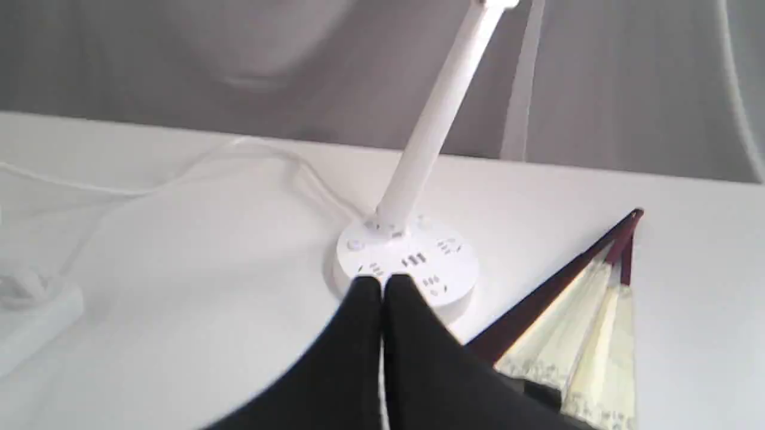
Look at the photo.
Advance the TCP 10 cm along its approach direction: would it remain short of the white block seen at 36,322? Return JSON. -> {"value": true}
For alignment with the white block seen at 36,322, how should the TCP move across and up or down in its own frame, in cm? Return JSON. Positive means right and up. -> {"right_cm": -27.0, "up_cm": -18.2}
